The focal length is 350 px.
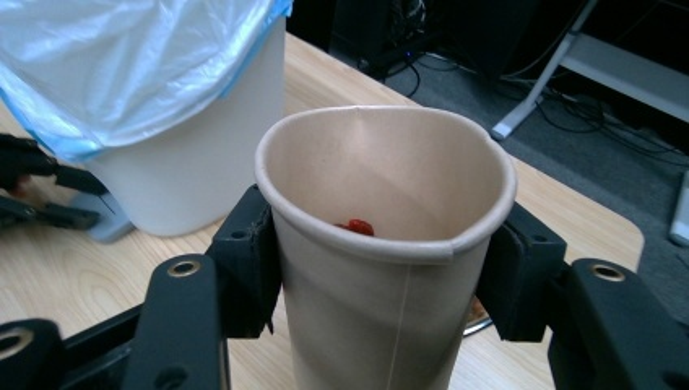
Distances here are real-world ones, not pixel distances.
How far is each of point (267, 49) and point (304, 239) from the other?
0.817 feet

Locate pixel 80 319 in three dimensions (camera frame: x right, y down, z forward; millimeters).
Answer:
(-215, 102, 286)

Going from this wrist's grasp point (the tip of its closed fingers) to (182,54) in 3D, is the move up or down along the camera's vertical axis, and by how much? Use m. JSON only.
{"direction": "up", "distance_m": 0.086}

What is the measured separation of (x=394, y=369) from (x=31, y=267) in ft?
1.21

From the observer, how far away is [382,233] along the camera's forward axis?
145 millimetres

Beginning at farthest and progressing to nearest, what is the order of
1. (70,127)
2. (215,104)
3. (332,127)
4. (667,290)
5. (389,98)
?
(667,290) → (389,98) → (215,104) → (70,127) → (332,127)

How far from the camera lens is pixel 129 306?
0.975 ft

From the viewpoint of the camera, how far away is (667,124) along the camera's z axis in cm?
171.5

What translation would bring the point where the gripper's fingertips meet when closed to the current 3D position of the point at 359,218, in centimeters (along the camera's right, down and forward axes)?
(-0.2, 0.3, 2.9)

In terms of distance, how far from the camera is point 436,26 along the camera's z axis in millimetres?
1932

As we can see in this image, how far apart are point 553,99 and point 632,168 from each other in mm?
516

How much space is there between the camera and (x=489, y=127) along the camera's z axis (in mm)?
1630

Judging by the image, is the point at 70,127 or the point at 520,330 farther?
the point at 70,127

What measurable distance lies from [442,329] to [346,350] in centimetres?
2.2

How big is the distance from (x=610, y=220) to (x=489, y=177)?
0.45 m

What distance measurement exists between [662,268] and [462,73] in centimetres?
124.4

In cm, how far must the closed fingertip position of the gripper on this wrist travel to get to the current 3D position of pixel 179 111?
15.8

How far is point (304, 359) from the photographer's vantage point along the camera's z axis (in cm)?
9.2

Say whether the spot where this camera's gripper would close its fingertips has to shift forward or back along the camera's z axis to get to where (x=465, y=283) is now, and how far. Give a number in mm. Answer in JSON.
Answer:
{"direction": "back", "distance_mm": 40}

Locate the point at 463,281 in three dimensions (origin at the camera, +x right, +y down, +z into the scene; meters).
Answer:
(0.024, 0.018, 0.071)

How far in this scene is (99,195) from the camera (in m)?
0.35

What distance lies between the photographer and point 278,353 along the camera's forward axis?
28.7 cm

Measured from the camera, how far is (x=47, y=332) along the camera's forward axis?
0.185 ft

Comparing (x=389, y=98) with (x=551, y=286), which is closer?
(x=551, y=286)

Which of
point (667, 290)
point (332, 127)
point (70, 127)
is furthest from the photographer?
point (667, 290)

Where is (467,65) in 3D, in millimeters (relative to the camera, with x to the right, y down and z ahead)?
(682, -713, 1945)

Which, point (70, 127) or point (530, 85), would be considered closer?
point (70, 127)
